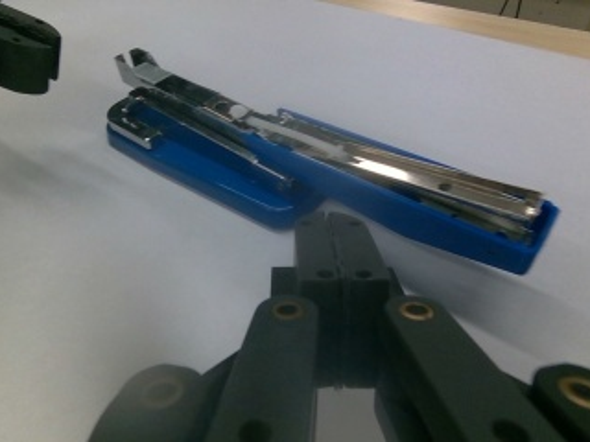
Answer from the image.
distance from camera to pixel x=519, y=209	4.5 inches.
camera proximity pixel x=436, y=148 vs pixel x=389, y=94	Pixel x=436, y=148.
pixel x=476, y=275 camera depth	5.8 inches.
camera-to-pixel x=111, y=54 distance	12.1 inches.
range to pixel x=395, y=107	9.0 inches.
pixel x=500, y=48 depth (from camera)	10.6 inches.
